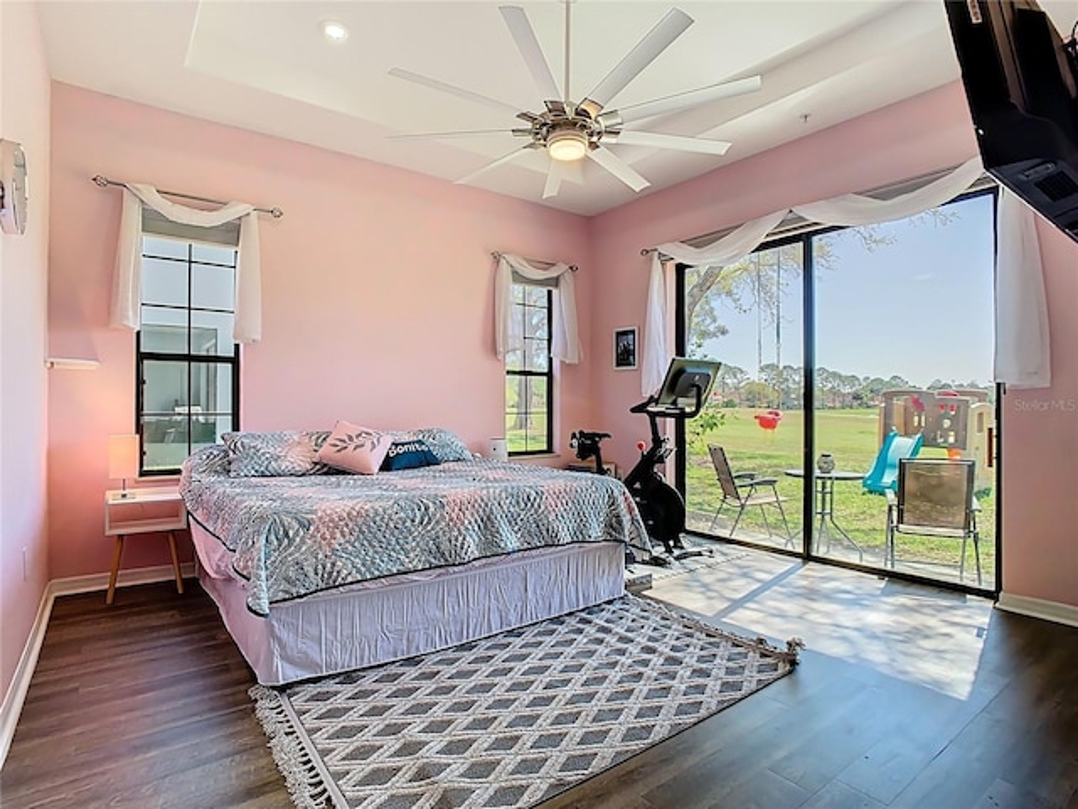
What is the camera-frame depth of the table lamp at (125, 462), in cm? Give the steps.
Edges: (123, 434), (123, 497)
Actual span across the view ≈ 38.2 cm
Span in pixels = 497 - 434 = 63 px
Focal length ≈ 600 px
Distance from the camera = focal length * actual span / span in pixels = 600 * 38.2 / 63 = 363.8 cm
